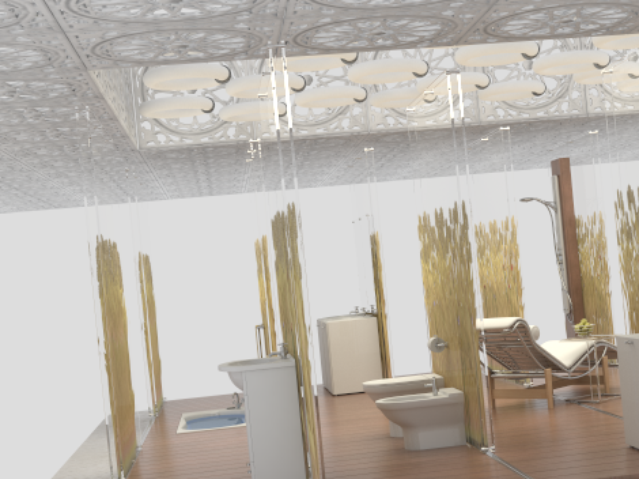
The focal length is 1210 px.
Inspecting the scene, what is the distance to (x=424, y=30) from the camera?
7709mm

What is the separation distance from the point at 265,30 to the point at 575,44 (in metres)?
6.93

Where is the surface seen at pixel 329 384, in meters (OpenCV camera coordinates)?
(0.11, 1.60, 13.26)

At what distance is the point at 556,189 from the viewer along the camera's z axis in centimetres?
1396

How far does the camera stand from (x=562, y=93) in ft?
43.8

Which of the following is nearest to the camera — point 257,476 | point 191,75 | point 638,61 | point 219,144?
point 257,476

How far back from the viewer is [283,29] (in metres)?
7.31

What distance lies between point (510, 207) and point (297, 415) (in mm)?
5686

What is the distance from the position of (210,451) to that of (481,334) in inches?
106

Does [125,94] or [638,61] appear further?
[125,94]

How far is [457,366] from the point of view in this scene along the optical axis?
8667mm

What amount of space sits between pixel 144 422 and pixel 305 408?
748 cm

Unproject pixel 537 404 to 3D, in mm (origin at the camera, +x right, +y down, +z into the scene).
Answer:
(1906, 1444, 10401)

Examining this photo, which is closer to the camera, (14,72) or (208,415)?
(14,72)

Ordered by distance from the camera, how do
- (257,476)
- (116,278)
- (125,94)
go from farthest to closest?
(125,94), (116,278), (257,476)

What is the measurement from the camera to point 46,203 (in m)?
18.8

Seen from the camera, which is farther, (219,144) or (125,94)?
(219,144)

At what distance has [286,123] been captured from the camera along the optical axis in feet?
22.6

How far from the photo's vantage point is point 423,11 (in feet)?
23.4

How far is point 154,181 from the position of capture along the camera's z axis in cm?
1668

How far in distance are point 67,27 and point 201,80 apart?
3659mm

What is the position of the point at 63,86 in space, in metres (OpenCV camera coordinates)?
(-1.80, -1.07, 8.68)

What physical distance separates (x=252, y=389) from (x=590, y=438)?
2633mm
